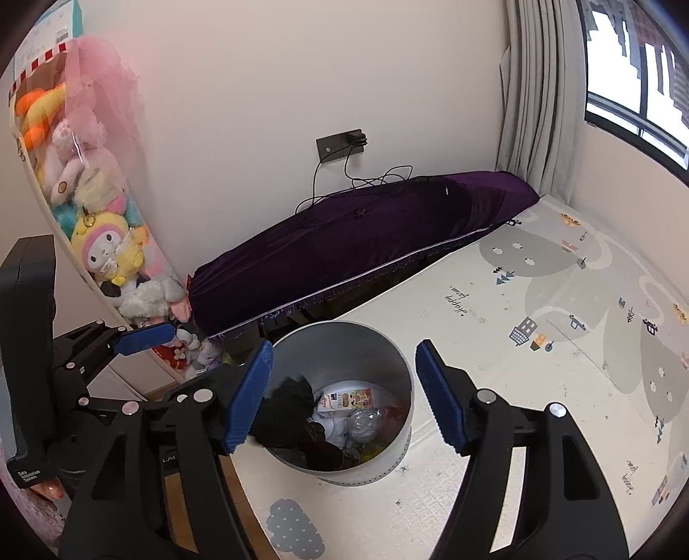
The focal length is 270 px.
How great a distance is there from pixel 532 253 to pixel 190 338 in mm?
1220

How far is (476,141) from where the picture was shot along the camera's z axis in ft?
3.506

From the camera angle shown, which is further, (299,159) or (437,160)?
(437,160)

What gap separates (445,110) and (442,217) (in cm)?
51.3

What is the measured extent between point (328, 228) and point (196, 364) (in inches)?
25.42

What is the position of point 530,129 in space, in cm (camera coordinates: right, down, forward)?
(90.6, -71.6, 90.3)

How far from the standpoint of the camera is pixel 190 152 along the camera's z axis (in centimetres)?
61.2

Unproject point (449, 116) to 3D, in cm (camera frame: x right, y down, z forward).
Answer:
(45.3, -68.8, 92.8)

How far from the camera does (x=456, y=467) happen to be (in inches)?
15.91

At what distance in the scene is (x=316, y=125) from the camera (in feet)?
2.458

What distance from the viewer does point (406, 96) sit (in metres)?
0.805

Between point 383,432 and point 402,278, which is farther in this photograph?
point 402,278

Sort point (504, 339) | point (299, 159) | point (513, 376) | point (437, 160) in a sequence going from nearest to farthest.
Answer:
point (513, 376) → point (504, 339) → point (299, 159) → point (437, 160)

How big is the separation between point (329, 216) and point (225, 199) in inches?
13.39

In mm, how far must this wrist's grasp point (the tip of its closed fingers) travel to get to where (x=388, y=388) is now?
435

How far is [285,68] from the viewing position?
595 mm

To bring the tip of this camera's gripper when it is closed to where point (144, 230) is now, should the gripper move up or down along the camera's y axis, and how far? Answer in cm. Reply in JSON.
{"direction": "up", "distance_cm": 15.8}

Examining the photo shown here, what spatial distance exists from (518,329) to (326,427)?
1.807ft

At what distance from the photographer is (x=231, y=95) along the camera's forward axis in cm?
57.5

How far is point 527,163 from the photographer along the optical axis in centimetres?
103.4

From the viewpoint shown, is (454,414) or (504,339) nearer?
(454,414)

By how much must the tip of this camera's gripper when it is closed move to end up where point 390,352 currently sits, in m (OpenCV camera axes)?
(0.064, 0.071, 0.232)

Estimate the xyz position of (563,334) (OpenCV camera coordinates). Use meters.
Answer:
(0.617, 0.164, 0.545)

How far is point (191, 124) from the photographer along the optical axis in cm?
56.9

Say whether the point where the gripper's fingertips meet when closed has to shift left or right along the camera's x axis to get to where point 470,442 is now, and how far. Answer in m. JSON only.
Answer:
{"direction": "right", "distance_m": 0.037}

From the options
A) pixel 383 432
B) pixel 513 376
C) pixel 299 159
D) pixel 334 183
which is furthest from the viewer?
pixel 334 183

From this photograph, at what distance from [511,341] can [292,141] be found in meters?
0.861
